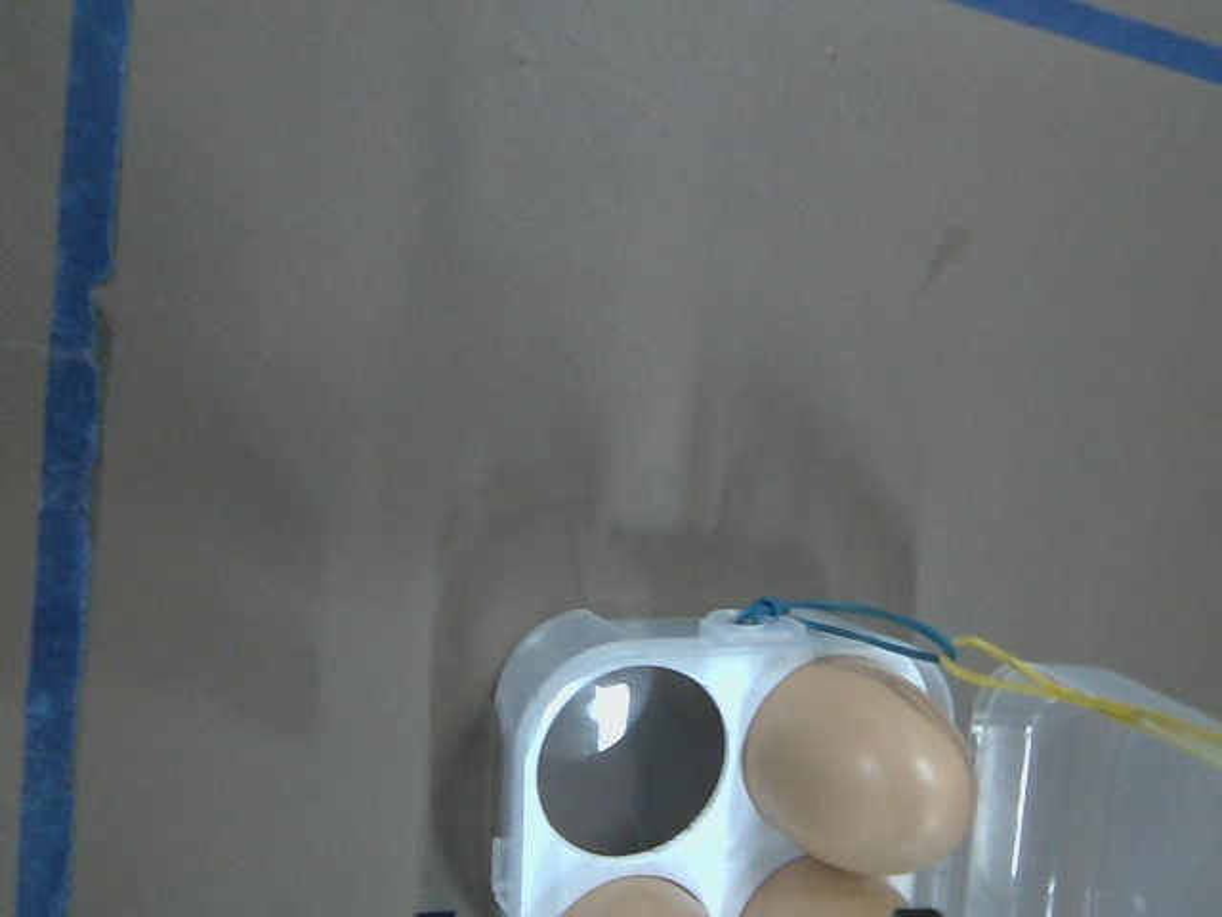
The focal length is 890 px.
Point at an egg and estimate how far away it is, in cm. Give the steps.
Location: (860, 768)
Endpoints: (800, 847), (925, 693)
Span in the image = √((925 - 800)² + (847 - 693)²) = 198 px
Real span ≈ 4.1 cm
Depth = focal length × real span / span in the image = 890 × 4.1 / 198 = 18.4 cm
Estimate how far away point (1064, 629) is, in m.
0.254
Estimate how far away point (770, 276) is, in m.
0.215
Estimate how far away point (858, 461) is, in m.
0.228
